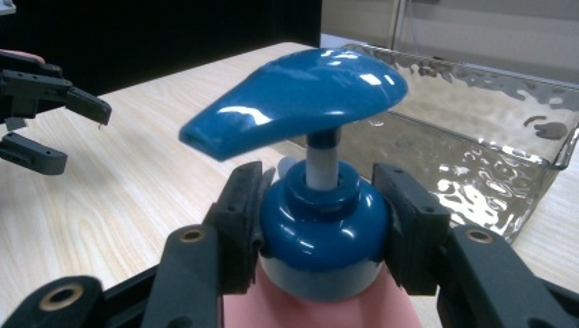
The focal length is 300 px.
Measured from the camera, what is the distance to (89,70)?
3.024 feet

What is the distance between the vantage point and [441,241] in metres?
0.066

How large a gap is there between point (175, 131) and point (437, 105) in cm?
33.0

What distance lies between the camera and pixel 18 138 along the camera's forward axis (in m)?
0.224

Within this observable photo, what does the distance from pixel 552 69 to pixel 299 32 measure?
1.097 m

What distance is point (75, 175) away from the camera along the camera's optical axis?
1.039ft

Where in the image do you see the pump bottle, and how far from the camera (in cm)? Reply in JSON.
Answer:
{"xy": [321, 239], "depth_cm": 6.3}

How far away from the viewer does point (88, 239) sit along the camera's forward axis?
24.5 cm

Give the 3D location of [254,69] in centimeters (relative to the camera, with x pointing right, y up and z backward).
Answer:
(-6.5, 18.1, -56.5)

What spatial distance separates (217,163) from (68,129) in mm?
239

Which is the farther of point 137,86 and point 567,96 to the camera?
point 137,86

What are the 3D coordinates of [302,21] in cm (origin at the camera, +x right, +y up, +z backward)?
(6.3, 67.3, -139.7)

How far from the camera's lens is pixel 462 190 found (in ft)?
0.729

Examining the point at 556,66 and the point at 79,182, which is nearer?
the point at 79,182

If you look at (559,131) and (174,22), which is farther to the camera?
(174,22)

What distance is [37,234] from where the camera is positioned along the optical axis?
0.251 m

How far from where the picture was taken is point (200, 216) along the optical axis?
0.858 feet

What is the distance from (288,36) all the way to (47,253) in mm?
1465
